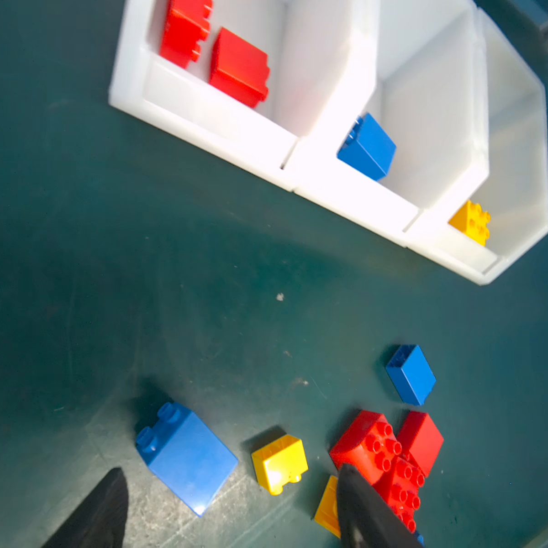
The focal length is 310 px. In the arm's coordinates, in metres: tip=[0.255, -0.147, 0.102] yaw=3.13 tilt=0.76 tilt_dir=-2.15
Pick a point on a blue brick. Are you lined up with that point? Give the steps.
Blue brick: at (188, 455)
Spot straight below the gripper: (170, 410)
Error right in the picture ≈ 0.007 m
Error up in the picture ≈ -0.019 m
Picture right, in the arm's axes = (cos(yaw), sin(yaw)) = (cos(3.13), sin(3.13)) = (-1.000, 0.012)
Picture up, in the arm's axes = (-sin(yaw), cos(yaw)) = (-0.012, -1.000)
Move = error right × picture right + error up × picture up = 0.007 × (-1.000, 0.012) + (-0.019) × (-0.012, -1.000) = (-0.007, 0.019) m
Target = tip + move = (0.255, -0.147) + (-0.007, 0.019) = (0.248, -0.128) m
Length of the move = √((-0.007)² + 0.019²) = 0.02025 m
Lined up (within 0.02 m)? 0.02025 ≥ 0.02, so no
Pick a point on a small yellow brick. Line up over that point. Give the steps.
Small yellow brick: at (279, 463)
Spot straight below the gripper: (170, 410)
Error right in the picture ≈ 0.072 m
Error up in the picture ≈ -0.039 m
Picture right, in the arm's axes = (cos(yaw), sin(yaw)) = (cos(3.13), sin(3.13)) = (-1.000, 0.012)
Picture up, in the arm's axes = (-sin(yaw), cos(yaw)) = (-0.012, -1.000)
Move = error right × picture right + error up × picture up = 0.072 × (-1.000, 0.012) + (-0.039) × (-0.012, -1.000) = (-0.072, 0.040) m
Target = tip + move = (0.255, -0.147) + (-0.072, 0.040) = (0.183, -0.107) m
Length of the move = √((-0.072)² + 0.040²) = 0.082 m
Lined up before the move (within 0.02 m)? 0.082 ≥ 0.02, so no
